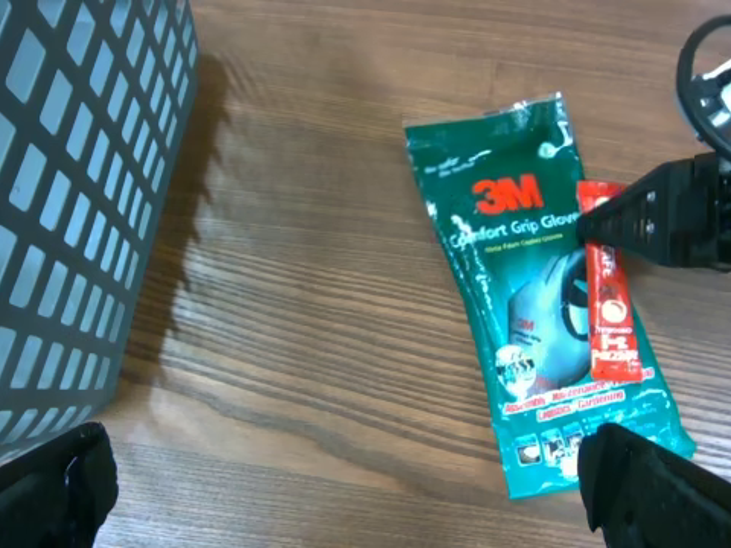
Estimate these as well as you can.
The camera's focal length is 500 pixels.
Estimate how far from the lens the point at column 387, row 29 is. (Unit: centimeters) 45.4
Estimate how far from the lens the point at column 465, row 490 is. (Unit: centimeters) 34.5
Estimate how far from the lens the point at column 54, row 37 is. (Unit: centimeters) 20.3
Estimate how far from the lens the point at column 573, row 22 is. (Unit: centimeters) 46.2
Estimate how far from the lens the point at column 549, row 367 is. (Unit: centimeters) 35.6
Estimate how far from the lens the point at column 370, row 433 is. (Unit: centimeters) 35.4
